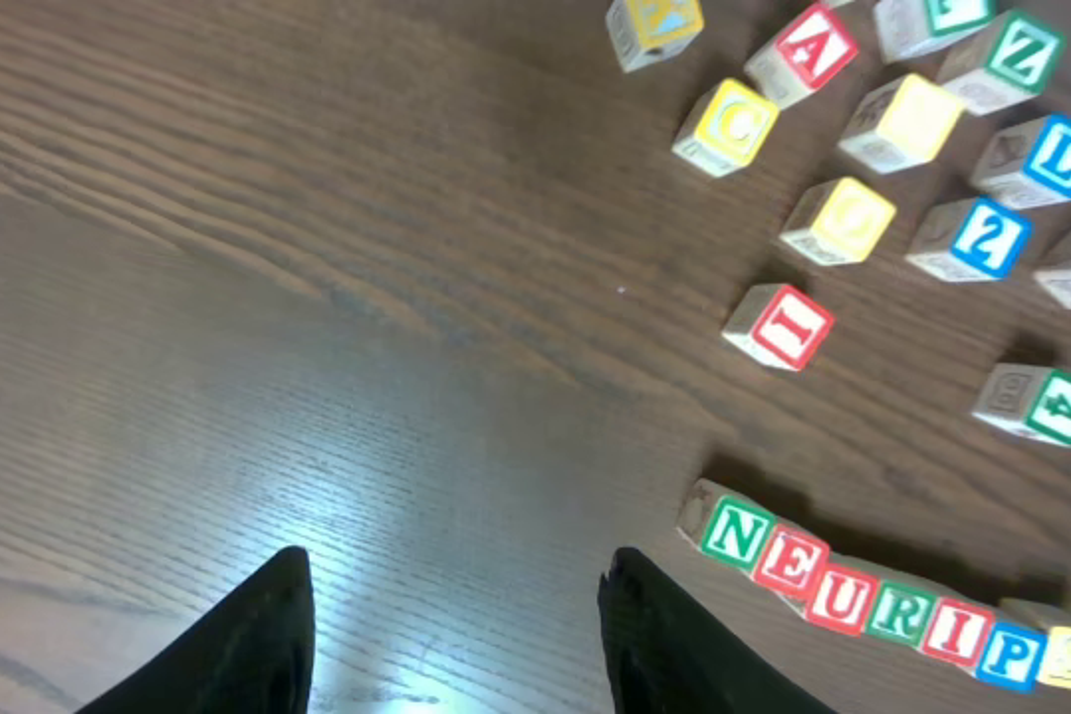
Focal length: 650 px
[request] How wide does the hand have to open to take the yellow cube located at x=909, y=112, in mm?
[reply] Looks like 40 mm.
